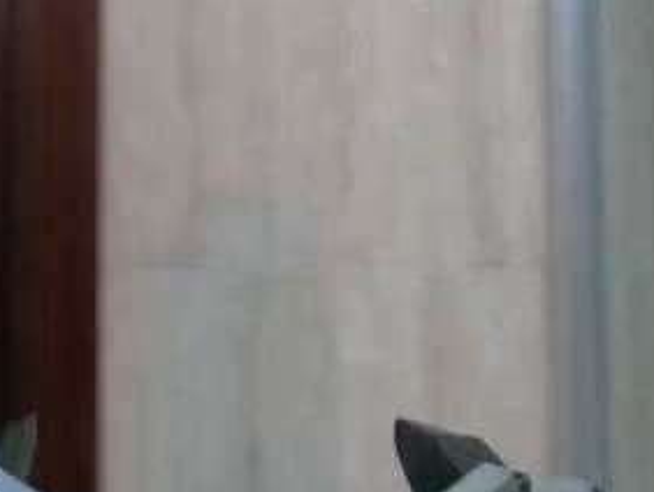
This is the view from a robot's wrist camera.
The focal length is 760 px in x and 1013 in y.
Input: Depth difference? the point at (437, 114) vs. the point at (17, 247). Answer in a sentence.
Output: In this image, the point at (437, 114) is behind the point at (17, 247) by roughly 19.6 centimeters.
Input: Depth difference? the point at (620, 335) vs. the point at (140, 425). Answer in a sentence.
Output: In this image, the point at (620, 335) is behind the point at (140, 425) by roughly 22.8 centimeters.
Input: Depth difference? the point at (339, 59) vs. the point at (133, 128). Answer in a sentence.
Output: In this image, the point at (339, 59) is behind the point at (133, 128) by roughly 10.1 centimeters.
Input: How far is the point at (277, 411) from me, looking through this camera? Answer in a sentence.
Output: In this image, the depth of the point at (277, 411) is roughly 71.0 centimeters.
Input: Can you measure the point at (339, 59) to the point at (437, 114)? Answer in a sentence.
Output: The point at (339, 59) and the point at (437, 114) sit about 11.7 centimeters from each other.
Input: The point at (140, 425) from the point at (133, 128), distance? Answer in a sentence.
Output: A string stretched from the point at (140, 425) to the point at (133, 128) would measure 19.6 centimeters.
